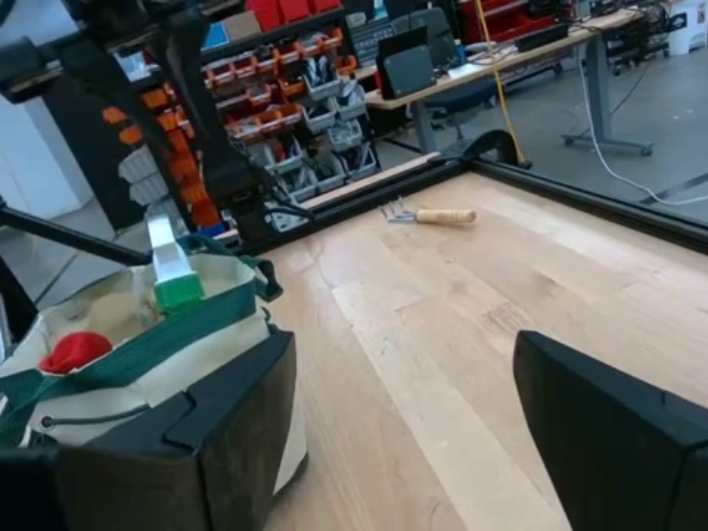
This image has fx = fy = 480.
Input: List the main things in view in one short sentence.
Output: There is a wooden table with a hand rake and a fabric bag on it, with storage bins, a desk and a chair behind.
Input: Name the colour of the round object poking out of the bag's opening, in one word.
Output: Red
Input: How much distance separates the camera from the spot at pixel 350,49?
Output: 2.31 m
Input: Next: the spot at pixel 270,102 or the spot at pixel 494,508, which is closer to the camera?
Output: the spot at pixel 494,508
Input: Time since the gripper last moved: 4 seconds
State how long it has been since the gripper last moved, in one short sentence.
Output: The gripper last moved 4 seconds ago.
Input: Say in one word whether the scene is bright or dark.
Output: Bright
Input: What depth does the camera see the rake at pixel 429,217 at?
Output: 0.64 m
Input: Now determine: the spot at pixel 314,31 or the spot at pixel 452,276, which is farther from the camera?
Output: the spot at pixel 314,31
